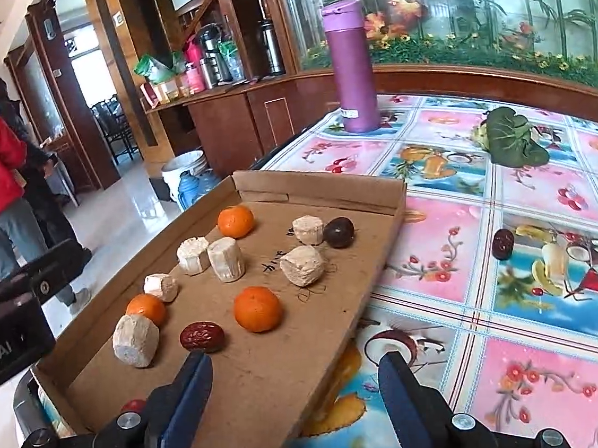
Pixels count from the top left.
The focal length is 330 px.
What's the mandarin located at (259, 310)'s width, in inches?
1.3 in
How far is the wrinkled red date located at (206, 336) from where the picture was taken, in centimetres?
20.8 cm
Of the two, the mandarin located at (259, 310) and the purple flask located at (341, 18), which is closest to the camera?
the mandarin
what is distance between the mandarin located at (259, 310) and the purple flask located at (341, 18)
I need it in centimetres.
43.1 cm
